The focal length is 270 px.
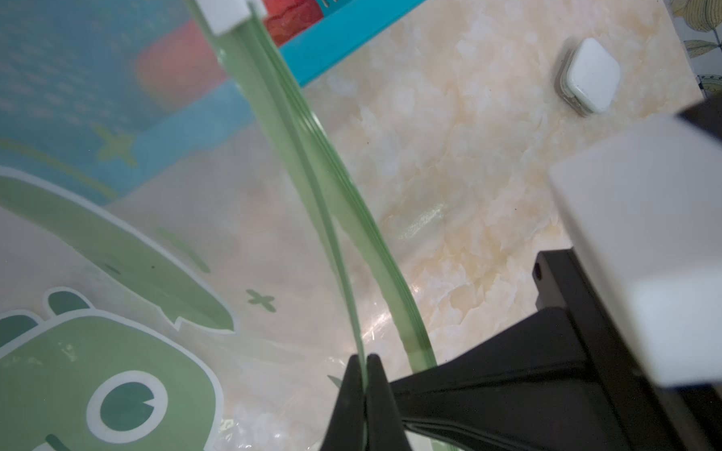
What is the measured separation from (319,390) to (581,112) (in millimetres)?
366

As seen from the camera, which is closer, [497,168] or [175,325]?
[175,325]

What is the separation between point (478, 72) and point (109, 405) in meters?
0.376

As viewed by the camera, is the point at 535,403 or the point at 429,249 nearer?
the point at 535,403

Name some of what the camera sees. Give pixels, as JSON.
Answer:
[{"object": "zipper", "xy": [318, 156]}]

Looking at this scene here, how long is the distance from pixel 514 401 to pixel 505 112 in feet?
0.833

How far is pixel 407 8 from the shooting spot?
4.89 inches

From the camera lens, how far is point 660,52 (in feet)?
1.055

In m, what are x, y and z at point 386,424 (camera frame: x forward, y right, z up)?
(0.067, 0.006, -0.045)

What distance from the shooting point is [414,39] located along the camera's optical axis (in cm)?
23.8

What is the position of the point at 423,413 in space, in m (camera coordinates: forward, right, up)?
(0.097, 0.022, -0.062)

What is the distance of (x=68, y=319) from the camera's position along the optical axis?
171 millimetres

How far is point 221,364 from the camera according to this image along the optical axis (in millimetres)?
199

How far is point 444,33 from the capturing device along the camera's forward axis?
246mm

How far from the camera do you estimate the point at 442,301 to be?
24.8cm

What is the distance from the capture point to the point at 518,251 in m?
0.269

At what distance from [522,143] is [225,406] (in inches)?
13.19

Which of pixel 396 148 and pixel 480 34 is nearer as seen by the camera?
pixel 396 148
